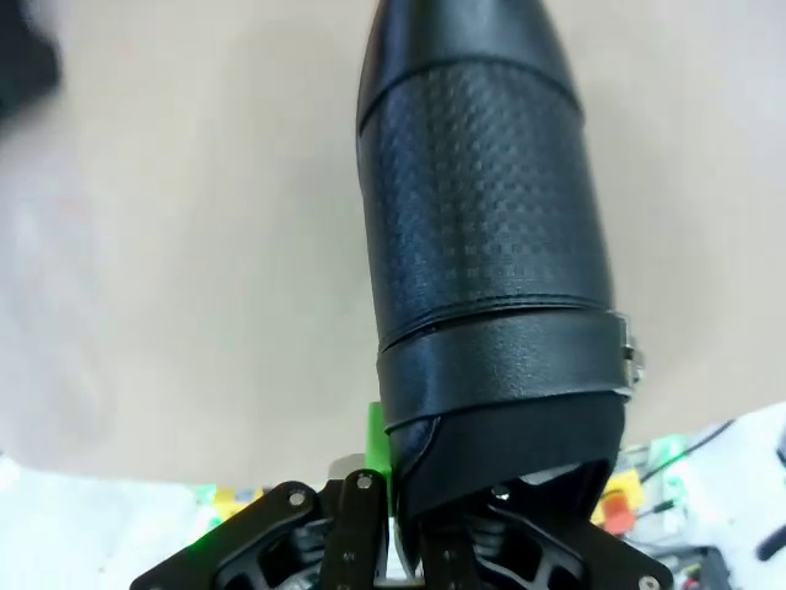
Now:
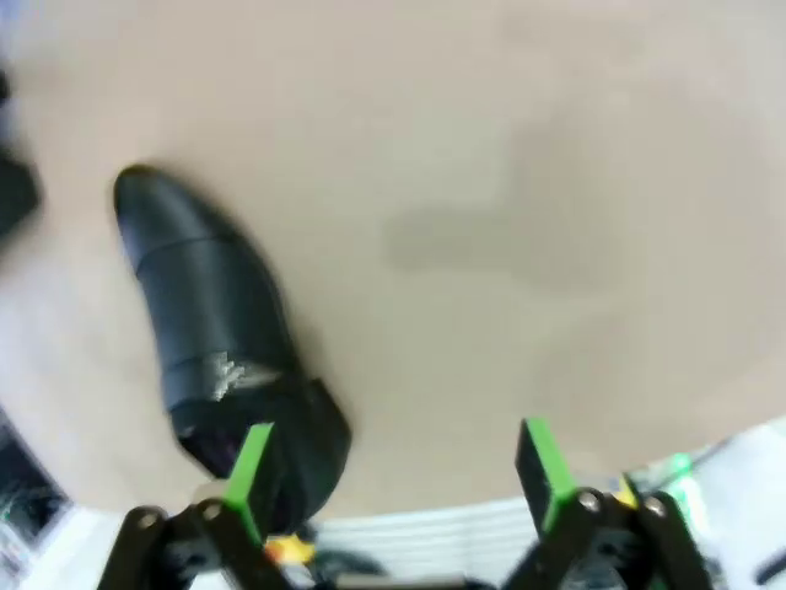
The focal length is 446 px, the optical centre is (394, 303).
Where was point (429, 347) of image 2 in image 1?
hidden
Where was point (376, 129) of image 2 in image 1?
hidden
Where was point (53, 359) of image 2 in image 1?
[23, 287]
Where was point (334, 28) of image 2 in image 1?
out of view
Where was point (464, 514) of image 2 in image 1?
hidden
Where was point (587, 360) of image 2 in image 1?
[666, 322]
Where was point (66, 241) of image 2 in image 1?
[82, 132]
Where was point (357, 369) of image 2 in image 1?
hidden
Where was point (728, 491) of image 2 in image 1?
[723, 474]
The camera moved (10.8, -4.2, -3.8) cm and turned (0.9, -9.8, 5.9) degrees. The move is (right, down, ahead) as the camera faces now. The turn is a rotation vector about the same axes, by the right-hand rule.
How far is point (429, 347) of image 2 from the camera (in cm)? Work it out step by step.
Same point in image 1: hidden, so can't triangulate
Estimated depth: about 29.6 cm
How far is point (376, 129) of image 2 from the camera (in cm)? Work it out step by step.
Same point in image 1: hidden, so can't triangulate
Estimated depth: about 24.1 cm
